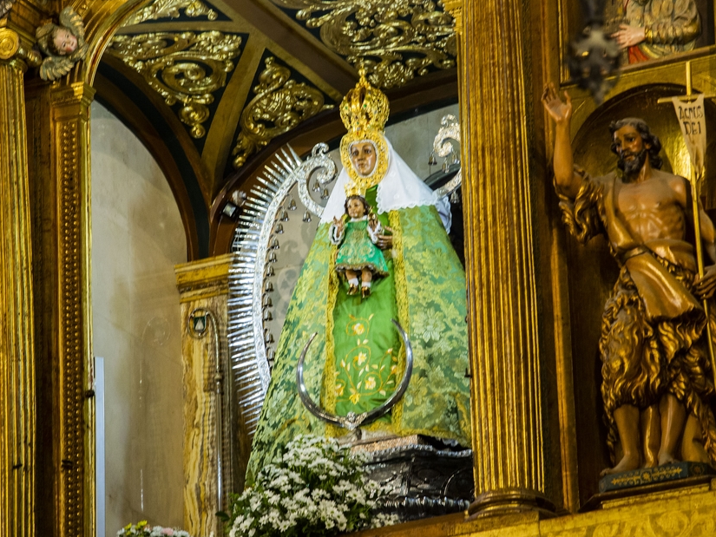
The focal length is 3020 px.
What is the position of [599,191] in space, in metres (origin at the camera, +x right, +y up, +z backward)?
(0.99, 0.32, -12.45)

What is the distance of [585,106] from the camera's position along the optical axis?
13.0 metres

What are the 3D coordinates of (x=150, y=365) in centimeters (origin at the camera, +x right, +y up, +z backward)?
(-113, -53, -1640)

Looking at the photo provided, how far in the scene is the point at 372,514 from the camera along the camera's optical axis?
1293 cm

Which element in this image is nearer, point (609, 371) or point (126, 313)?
point (609, 371)

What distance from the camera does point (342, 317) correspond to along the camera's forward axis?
47.9 feet

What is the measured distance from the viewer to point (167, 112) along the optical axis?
16.7 m

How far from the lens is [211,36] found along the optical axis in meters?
16.0

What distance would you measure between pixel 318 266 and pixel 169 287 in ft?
6.08

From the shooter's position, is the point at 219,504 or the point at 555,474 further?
the point at 219,504

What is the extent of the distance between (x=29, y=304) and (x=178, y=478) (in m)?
2.17

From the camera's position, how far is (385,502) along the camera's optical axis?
13.2 meters

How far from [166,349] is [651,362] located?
506cm

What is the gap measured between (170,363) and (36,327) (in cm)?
216

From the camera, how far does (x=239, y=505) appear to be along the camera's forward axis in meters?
13.0

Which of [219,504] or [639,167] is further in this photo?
[219,504]

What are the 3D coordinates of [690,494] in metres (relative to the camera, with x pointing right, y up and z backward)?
(1.23, -0.84, -11.19)

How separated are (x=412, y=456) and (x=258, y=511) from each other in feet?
3.42

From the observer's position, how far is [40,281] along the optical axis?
14510 mm

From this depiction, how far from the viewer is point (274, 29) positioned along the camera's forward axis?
1602 centimetres

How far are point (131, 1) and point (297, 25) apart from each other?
1.24 metres
